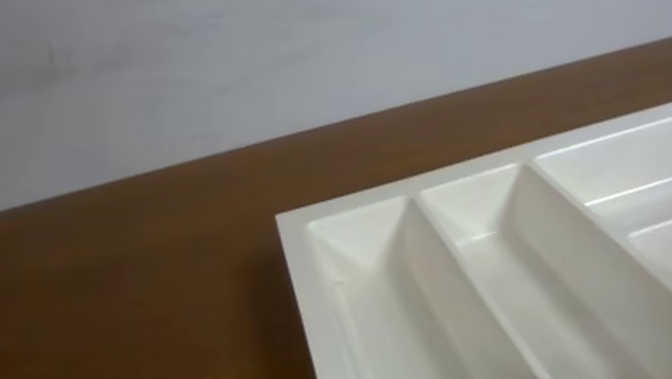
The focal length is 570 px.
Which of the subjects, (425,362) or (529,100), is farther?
(529,100)

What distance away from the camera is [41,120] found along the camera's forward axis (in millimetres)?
571

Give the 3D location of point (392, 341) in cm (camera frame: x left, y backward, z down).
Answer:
(-3.3, -33.0, 9.0)

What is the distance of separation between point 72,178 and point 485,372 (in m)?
0.482

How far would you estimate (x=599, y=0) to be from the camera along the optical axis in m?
0.629

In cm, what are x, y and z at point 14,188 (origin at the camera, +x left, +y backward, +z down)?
(32.6, -59.2, 0.0)

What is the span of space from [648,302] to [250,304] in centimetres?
24.4

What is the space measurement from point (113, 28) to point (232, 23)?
0.359ft

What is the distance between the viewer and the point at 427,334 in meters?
0.329

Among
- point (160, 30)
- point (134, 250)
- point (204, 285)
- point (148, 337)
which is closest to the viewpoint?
point (148, 337)

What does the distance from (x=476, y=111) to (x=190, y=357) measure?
0.376 metres

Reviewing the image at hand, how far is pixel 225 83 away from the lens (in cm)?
59.1

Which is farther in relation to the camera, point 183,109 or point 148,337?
point 183,109

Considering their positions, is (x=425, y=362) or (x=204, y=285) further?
(x=204, y=285)

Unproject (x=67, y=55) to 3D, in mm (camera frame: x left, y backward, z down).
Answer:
(250, -552, -124)

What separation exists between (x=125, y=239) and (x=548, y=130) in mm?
387

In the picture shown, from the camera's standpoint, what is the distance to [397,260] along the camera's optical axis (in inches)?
15.04

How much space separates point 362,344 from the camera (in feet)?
1.087

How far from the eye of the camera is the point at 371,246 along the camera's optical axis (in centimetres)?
38.3

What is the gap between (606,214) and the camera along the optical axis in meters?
0.395

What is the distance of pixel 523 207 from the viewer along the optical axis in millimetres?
381

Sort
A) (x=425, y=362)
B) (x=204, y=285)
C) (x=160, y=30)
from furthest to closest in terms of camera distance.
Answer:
(x=160, y=30)
(x=204, y=285)
(x=425, y=362)

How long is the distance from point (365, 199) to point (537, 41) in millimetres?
365
